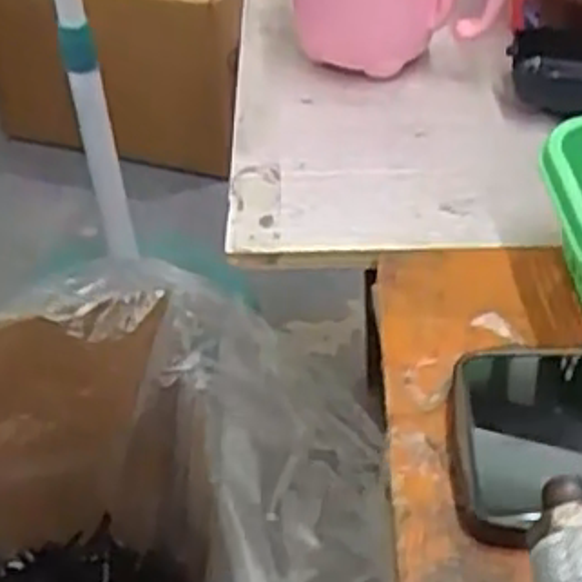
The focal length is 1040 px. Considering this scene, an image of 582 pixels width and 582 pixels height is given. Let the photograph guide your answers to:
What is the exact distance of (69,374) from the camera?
32.75 inches

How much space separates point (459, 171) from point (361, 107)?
7.0 cm

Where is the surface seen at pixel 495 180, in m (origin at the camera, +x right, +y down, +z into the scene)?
(0.094, -0.051, 0.473)

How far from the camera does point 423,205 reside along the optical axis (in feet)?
1.54

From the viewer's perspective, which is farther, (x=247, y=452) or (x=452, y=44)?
(x=247, y=452)

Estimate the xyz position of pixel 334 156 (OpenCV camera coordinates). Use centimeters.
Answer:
(2.1, -6.4, 49.7)

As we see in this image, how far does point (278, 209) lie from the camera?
459mm

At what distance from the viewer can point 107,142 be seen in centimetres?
129.3

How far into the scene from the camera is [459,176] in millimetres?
481

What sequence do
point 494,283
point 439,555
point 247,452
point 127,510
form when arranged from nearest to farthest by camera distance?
point 439,555
point 494,283
point 247,452
point 127,510

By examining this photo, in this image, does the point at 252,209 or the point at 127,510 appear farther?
the point at 127,510

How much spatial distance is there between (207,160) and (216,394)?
925mm

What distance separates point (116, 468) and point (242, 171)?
0.49 meters

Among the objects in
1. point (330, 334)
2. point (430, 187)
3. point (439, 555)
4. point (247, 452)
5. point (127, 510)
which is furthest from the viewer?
point (330, 334)

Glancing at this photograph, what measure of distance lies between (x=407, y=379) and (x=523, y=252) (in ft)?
0.29

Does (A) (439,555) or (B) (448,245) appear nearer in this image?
(A) (439,555)

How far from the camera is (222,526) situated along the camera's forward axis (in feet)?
2.12

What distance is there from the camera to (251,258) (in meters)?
0.45

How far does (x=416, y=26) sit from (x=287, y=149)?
10.3cm

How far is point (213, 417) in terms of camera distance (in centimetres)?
74.5

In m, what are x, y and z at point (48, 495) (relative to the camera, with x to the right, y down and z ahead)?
(-0.210, 0.178, 0.924)

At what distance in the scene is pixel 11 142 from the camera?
1.81 meters

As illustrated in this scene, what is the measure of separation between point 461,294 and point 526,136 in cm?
11.3
